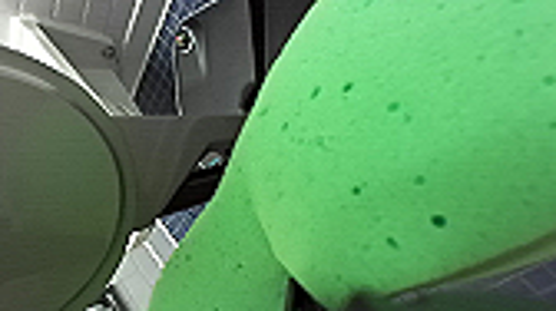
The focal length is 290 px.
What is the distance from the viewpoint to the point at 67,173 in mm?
133

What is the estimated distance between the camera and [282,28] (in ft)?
1.78

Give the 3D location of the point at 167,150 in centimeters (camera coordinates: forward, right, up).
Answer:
(21.2, -7.6, 0.6)

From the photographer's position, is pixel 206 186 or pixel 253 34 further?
pixel 253 34

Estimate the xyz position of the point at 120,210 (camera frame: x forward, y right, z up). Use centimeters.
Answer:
(15.4, -8.0, -2.8)

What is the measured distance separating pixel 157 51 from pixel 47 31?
0.31m

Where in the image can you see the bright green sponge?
(398, 150)

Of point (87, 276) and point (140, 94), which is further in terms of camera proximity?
point (140, 94)

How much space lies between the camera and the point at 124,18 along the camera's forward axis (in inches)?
37.34

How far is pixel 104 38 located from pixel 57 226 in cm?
100.6

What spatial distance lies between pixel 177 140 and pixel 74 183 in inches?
3.52

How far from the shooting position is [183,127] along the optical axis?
0.22 meters

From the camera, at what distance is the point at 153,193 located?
0.671 feet

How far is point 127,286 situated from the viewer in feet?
3.34

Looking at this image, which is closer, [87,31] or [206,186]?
[206,186]

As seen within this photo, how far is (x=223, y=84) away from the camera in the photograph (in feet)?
1.93

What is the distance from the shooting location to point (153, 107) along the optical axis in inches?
42.07

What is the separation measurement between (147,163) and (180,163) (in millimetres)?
27
